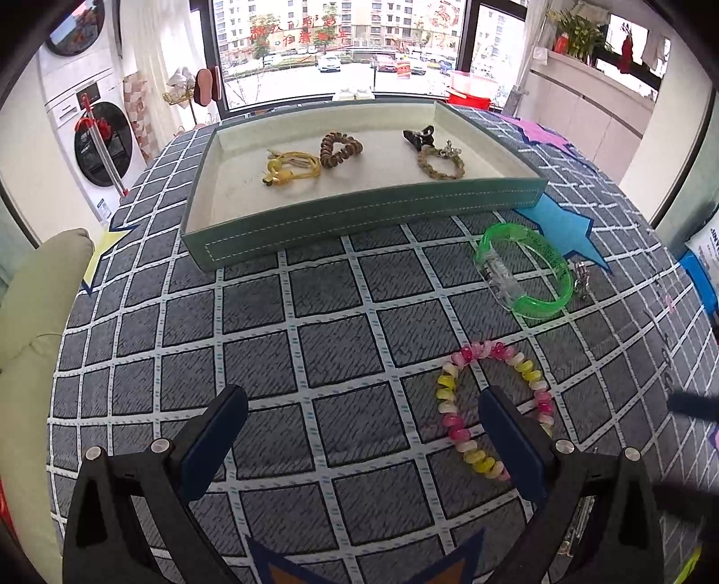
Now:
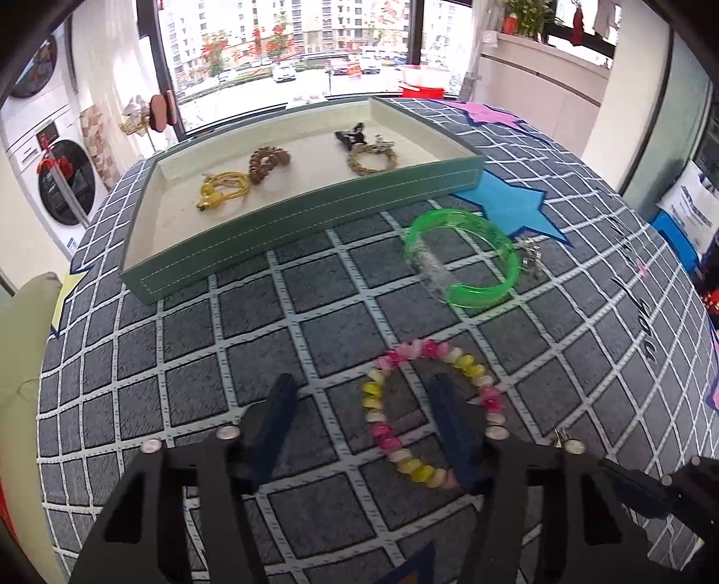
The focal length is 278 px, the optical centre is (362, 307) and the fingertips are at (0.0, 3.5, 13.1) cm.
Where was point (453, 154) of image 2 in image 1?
[517, 171]
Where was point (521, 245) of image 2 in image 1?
[572, 267]
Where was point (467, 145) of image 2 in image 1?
[530, 164]
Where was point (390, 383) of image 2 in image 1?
[461, 378]
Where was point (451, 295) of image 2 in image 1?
[516, 304]
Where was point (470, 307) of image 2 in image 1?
[530, 318]
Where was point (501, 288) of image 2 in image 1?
[556, 304]
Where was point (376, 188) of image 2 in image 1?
[449, 193]
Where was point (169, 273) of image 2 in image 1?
[237, 243]
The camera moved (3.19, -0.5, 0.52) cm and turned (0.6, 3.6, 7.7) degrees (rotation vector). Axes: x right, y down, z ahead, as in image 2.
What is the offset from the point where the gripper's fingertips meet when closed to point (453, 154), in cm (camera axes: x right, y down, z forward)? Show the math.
Same point in image 1: (517, 171)
Lens distortion: too large to triangulate
Depth by eye ≈ 22.7 cm
Right of the camera ≈ 8.8 cm
Down from the camera ≈ -14.6 cm
Offset = (right, down, depth) - fingertips = (8.8, -14.6, 22.7) - (0.0, 3.5, 13.1) = (8.8, -18.1, 9.6) cm
Between the fingers? no
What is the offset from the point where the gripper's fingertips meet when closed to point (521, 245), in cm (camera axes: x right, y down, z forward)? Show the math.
Same point in image 1: (572, 267)
Lens distortion: too large to triangulate
Depth by eye ≈ 18.0 cm
Right of the camera ≈ 11.9 cm
Down from the camera ≈ -4.7 cm
Offset = (right, down, depth) - fingertips = (11.9, -4.7, 18.0) - (0.0, 3.5, 13.1) = (11.9, -8.2, 4.9) cm
Between the fingers? no
